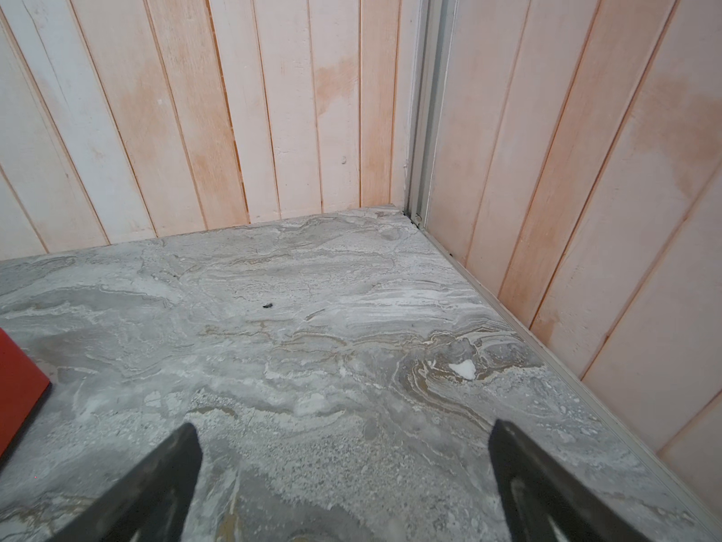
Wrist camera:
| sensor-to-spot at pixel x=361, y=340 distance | 29.0 centimetres. |
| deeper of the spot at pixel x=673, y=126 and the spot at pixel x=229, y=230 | The spot at pixel x=229, y=230. |
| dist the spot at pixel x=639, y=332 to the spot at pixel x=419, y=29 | 41.4 centimetres. |
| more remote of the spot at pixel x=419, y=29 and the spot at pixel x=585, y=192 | The spot at pixel x=419, y=29. |
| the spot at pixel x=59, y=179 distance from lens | 37.0 centimetres. |
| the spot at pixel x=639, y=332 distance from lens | 25.3 centimetres. |
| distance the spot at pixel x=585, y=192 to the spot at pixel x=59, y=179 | 59.4 centimetres. |
